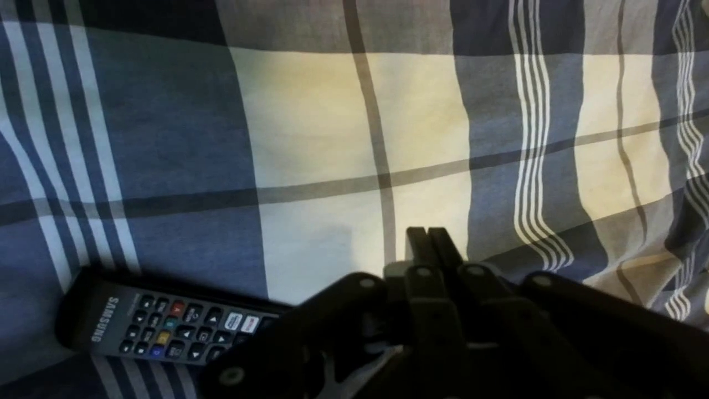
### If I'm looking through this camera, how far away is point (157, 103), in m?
0.19m.

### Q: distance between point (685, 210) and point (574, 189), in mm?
220mm.

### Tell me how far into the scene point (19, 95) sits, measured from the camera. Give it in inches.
6in.

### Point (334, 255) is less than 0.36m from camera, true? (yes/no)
Yes.

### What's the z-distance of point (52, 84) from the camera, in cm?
17cm.

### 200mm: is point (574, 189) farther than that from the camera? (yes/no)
Yes.

